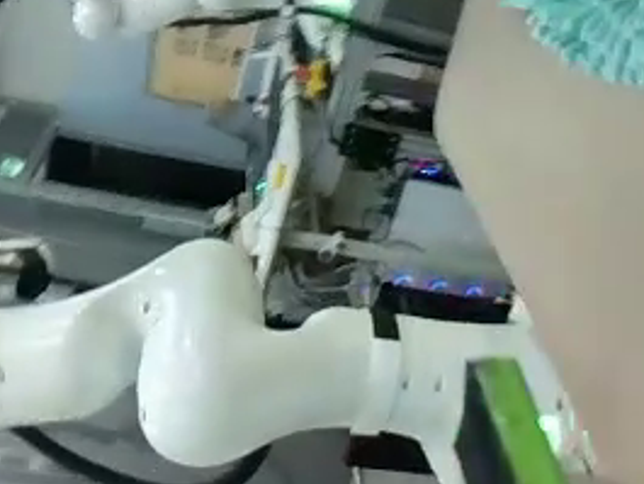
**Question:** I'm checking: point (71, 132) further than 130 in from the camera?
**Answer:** yes

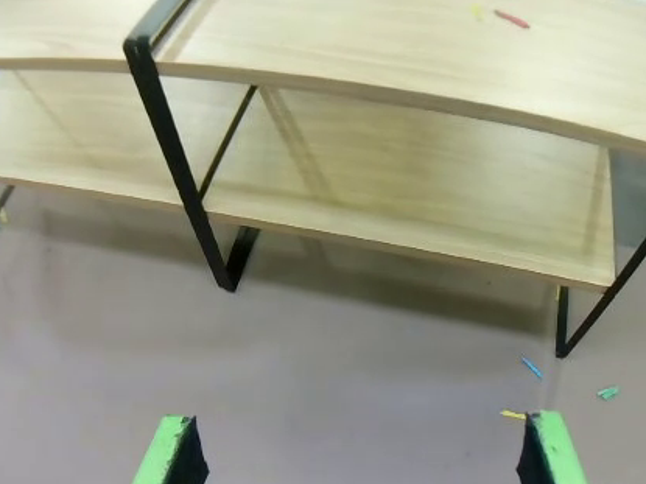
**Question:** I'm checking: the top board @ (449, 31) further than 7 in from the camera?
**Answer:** yes

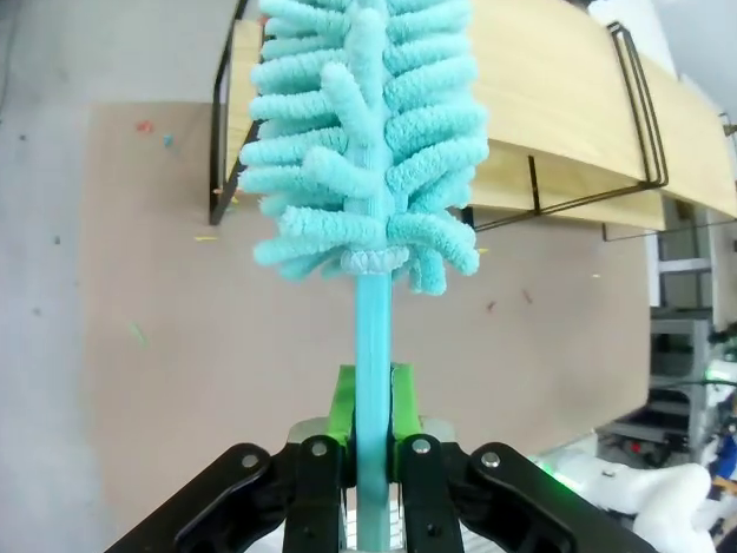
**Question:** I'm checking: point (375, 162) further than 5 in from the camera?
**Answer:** no

